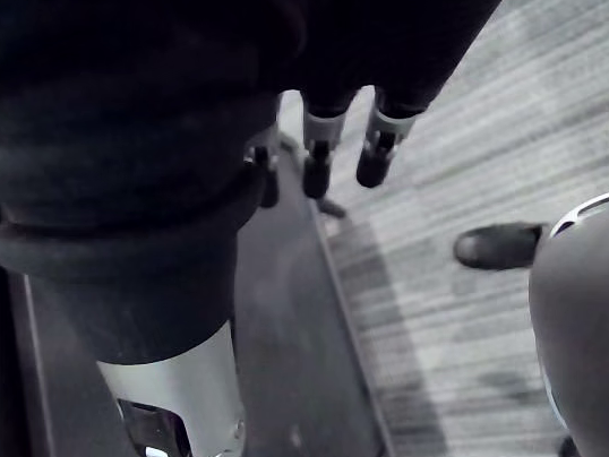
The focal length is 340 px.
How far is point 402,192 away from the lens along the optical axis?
2.129ft

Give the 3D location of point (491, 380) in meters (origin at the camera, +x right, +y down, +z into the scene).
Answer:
(0.300, 0.244, 0.560)

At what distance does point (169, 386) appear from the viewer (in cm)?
6.6

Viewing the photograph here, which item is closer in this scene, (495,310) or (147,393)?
(147,393)

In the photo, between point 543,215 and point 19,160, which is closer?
point 19,160

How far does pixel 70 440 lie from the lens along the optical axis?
0.455 ft

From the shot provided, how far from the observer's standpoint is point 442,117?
62.3 cm

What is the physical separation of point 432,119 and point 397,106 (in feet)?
1.87

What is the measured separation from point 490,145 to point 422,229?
6.80 inches

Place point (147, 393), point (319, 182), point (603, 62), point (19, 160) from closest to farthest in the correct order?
1. point (19, 160)
2. point (147, 393)
3. point (319, 182)
4. point (603, 62)

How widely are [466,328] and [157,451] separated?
60.7 cm

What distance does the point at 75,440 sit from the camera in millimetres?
140

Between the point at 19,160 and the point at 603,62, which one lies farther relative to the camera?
the point at 603,62

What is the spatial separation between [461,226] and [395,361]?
0.884 feet

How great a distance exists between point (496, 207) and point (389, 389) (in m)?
0.37

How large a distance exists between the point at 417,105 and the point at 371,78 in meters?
0.04

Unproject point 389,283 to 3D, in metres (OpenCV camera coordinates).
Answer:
(0.161, 0.103, 0.650)

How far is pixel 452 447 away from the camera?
582mm

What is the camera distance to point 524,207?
55.5 centimetres

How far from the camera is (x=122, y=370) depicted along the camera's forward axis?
0.206 feet

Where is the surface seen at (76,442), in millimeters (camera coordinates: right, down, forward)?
(-97, 91, 140)

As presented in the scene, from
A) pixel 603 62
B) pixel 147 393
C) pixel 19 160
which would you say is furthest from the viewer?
pixel 603 62

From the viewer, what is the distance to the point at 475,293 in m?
0.58
